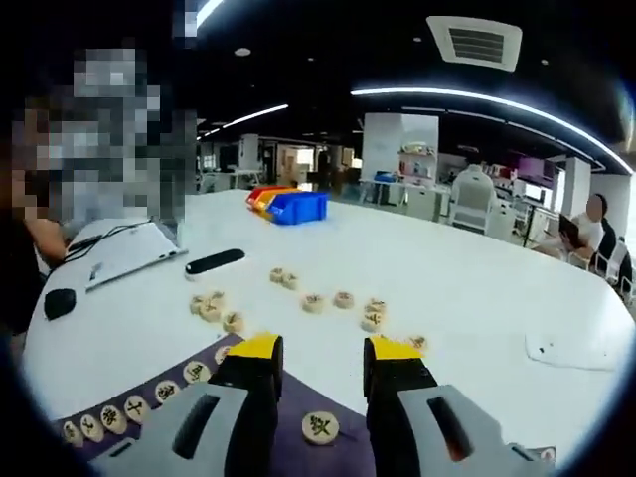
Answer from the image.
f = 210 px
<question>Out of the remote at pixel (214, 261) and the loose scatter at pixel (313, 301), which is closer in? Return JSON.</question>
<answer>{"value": "loose scatter"}</answer>
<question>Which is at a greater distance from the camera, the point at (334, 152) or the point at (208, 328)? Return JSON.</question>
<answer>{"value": "point at (334, 152)"}</answer>
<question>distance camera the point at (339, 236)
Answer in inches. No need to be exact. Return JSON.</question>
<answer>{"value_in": 21}</answer>
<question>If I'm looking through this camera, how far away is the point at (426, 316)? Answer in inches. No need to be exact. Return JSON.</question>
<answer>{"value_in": 10}</answer>
